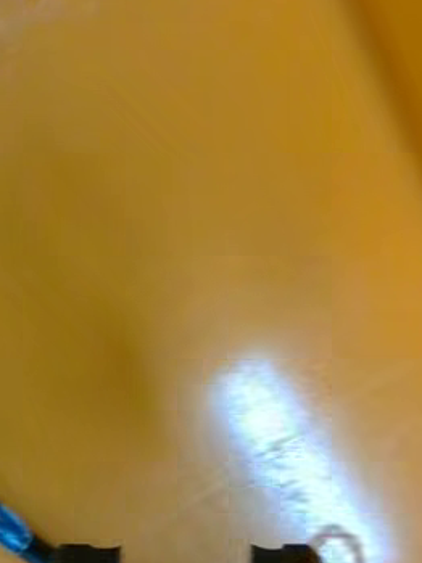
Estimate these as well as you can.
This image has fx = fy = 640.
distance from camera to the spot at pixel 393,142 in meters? 0.139 meters.
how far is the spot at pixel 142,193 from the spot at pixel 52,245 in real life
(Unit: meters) 0.021 meters.
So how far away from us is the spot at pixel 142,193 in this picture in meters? 0.129 meters.
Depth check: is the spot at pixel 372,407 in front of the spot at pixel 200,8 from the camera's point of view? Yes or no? No.
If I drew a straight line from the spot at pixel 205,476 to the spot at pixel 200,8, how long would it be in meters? 0.100 meters.
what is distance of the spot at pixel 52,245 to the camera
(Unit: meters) 0.126 meters.
